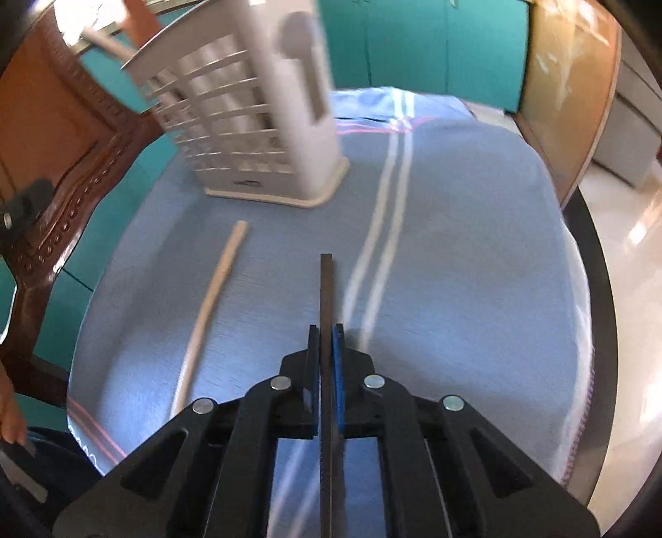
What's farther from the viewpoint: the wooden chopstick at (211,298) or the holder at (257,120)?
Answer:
The wooden chopstick.
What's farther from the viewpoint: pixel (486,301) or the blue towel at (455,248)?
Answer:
The blue towel at (455,248).
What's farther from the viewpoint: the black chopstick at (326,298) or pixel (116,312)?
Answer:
Pixel (116,312).
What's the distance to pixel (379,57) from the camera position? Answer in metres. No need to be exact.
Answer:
0.98 metres.
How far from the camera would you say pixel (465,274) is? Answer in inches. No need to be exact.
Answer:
5 inches.
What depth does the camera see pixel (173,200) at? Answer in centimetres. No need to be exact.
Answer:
22 centimetres.
